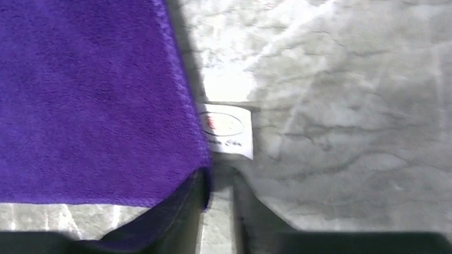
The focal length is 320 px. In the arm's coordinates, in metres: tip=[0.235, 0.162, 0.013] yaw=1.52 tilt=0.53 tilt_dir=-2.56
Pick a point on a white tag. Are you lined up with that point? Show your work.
White tag: at (226, 123)
Going straight down, the gripper lands at: (219, 173)
Offset right in the image: about 0.004 m
Offset up in the image: about 0.026 m
Image right, in the arm's axes = (cos(yaw), sin(yaw)) = (cos(1.52), sin(1.52)) = (0.051, 0.999)
Image up, in the arm's axes = (-sin(yaw), cos(yaw)) = (-0.999, 0.051)
Move = offset right * image right + offset up * image up = 0.004 * (0.051, 0.999) + 0.026 * (-0.999, 0.051) = (-0.026, 0.005) m
New position = tip + move = (0.235, 0.162) + (-0.026, 0.005) = (0.209, 0.167) m
Length of the move = sqrt((-0.026)^2 + 0.005^2) = 0.026 m
Lined up (within 0.02 m)? 0.026 >= 0.02, so no
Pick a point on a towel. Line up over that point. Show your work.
Towel: at (79, 115)
Going straight down, the gripper lands at: (219, 173)
Offset right in the image: about -0.070 m
Offset up in the image: about 0.023 m
Image right, in the arm's axes = (cos(yaw), sin(yaw)) = (cos(1.52), sin(1.52)) = (0.051, 0.999)
Image up, in the arm's axes = (-sin(yaw), cos(yaw)) = (-0.999, 0.051)
Move = offset right * image right + offset up * image up = -0.070 * (0.051, 0.999) + 0.023 * (-0.999, 0.051) = (-0.027, -0.069) m
New position = tip + move = (0.235, 0.162) + (-0.027, -0.069) = (0.208, 0.093) m
Length of the move = sqrt((-0.027)^2 + (-0.069)^2) = 0.074 m
Already lined up (within 0.02 m)? 0.074 >= 0.02, so no
